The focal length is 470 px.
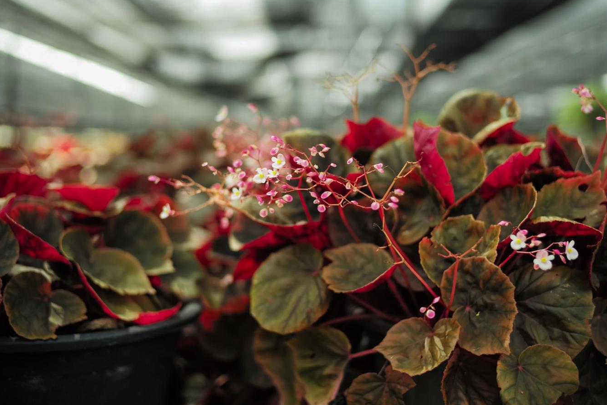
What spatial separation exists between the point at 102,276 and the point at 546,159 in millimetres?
721

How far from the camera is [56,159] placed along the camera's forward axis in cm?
144

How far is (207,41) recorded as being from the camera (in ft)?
24.0

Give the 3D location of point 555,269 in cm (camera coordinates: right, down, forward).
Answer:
(31, 8, 58)

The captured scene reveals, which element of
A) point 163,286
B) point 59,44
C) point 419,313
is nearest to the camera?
point 419,313

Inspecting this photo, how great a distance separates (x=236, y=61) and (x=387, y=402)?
29.8 ft

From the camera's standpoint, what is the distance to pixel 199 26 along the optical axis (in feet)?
20.1

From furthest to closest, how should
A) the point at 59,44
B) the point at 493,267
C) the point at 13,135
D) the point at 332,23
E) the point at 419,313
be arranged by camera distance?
the point at 332,23 > the point at 59,44 > the point at 13,135 > the point at 419,313 > the point at 493,267

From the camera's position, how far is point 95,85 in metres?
6.23

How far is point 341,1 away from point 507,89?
2.31m

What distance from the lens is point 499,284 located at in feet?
1.78

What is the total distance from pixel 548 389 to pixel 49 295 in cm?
64

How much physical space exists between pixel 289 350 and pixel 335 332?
11 centimetres

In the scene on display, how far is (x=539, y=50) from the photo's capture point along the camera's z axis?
4503 millimetres

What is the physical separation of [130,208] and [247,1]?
4.70 m

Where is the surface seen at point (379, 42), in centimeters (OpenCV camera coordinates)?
(103, -216, 634)

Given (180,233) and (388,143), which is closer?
(388,143)

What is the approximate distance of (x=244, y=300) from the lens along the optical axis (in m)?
0.92

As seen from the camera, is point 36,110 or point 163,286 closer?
point 163,286

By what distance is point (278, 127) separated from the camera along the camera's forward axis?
1027 mm

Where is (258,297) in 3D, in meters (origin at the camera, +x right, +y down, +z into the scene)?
(-0.06, 0.13, 0.67)

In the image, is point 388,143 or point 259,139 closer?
point 388,143

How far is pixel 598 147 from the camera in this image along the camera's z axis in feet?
3.22
